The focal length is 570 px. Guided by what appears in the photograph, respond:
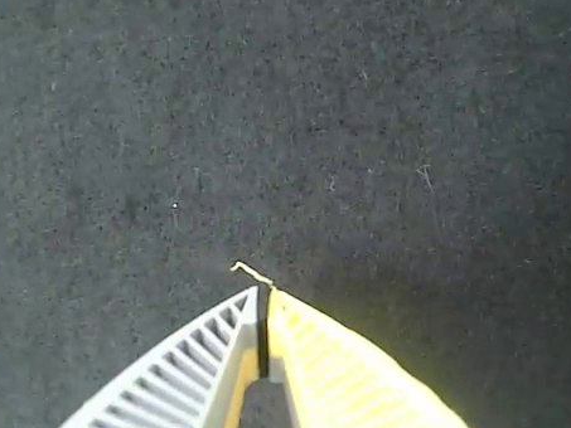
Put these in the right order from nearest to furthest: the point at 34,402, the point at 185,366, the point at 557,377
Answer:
1. the point at 185,366
2. the point at 557,377
3. the point at 34,402

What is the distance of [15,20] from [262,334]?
130 millimetres

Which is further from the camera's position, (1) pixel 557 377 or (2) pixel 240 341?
(1) pixel 557 377

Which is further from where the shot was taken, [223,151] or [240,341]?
[223,151]

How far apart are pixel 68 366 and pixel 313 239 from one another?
0.075 metres

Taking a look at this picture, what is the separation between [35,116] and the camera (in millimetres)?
173

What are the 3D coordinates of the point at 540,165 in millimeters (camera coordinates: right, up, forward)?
(65, 12, 146)

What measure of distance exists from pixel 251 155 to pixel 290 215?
2.1 centimetres

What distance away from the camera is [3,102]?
176 mm

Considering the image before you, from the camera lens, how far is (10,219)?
0.553 feet

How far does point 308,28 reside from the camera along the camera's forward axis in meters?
0.163

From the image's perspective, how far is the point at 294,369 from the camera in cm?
10.4

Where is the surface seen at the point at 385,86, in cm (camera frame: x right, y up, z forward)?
(2.7, 3.5, 15.7)

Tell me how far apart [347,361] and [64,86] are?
12.3cm

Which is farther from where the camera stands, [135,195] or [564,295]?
[135,195]

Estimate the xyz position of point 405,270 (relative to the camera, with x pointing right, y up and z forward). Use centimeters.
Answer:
(3.1, -1.4, 14.7)

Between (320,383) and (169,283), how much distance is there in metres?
0.070

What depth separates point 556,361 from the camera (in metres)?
0.137

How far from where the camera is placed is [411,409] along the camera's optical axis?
3.51 inches

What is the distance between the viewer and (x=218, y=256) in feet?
0.511

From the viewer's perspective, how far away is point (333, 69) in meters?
0.160

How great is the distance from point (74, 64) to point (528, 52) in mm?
130

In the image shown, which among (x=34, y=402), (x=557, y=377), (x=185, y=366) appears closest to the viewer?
(x=185, y=366)
